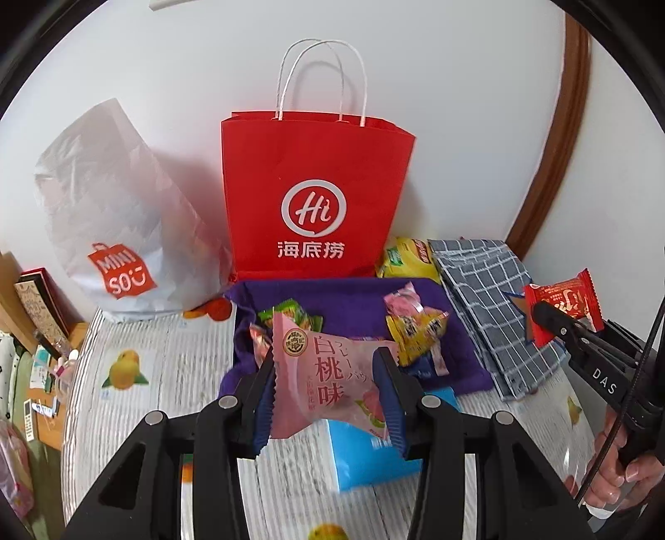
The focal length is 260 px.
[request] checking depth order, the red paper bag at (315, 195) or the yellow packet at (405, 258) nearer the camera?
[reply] the red paper bag
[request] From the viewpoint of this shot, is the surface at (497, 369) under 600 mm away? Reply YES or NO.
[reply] YES
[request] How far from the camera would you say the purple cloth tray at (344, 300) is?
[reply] around 410 mm
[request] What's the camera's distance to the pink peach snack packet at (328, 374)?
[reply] around 103 mm
